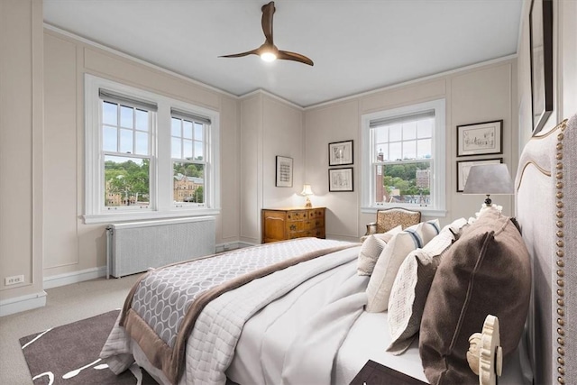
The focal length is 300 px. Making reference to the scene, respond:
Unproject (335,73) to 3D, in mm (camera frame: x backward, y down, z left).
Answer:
(-4406, -1774, -705)

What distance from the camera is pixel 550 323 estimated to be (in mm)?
679

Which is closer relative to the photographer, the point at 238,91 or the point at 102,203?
the point at 102,203

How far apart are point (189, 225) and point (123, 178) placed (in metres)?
1.09

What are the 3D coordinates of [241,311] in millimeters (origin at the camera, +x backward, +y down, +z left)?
(-1274, 513, 204)

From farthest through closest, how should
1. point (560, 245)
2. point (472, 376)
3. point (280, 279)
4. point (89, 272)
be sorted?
point (89, 272) > point (280, 279) > point (472, 376) > point (560, 245)

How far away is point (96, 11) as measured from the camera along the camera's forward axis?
298 cm

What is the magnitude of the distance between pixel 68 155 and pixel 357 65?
3816 millimetres

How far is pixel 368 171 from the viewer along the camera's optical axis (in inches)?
205

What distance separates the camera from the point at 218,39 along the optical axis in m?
3.46

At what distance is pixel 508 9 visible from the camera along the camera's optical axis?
288 cm

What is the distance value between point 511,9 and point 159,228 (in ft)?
15.4

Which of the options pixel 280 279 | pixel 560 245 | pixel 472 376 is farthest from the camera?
pixel 280 279

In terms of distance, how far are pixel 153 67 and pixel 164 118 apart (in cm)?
71

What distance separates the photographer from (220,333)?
48.6 inches

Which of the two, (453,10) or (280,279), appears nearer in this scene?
(280,279)

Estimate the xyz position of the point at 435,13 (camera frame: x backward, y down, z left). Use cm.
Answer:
(-296, -179, -148)

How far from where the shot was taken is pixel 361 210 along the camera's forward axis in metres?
5.22

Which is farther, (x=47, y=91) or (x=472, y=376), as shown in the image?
(x=47, y=91)

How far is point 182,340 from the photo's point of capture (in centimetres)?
131

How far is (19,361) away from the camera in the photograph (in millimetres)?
1889

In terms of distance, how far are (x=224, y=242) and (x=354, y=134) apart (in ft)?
9.77

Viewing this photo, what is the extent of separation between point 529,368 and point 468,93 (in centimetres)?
416
